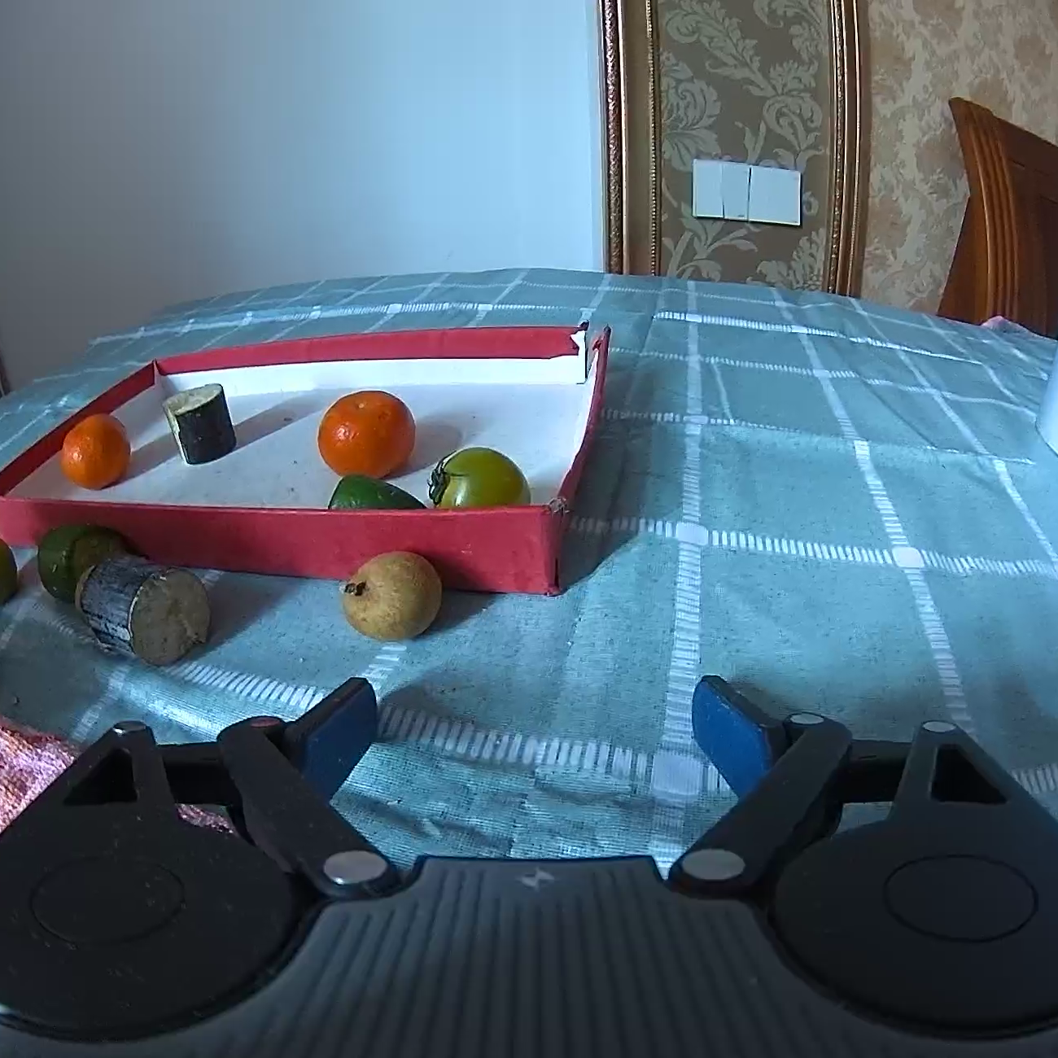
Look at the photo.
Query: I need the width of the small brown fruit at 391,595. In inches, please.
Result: 1.2
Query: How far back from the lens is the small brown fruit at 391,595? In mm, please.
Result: 175
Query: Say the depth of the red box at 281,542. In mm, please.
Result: 198
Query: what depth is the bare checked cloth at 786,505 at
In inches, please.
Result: 9.5
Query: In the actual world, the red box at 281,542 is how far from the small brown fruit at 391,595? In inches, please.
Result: 2.1
